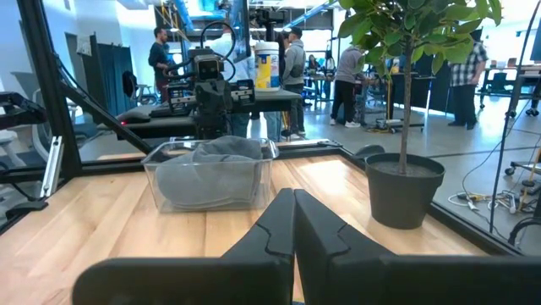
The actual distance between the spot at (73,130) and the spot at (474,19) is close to 0.826 m.
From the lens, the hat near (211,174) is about 0.480 m away.
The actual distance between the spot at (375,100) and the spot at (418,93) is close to 0.876 m.
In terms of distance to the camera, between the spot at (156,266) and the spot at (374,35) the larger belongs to the spot at (374,35).
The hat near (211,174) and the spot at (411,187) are 0.320 m apart.
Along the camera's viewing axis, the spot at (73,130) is 0.676 m out.
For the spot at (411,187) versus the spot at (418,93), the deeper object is the spot at (418,93).
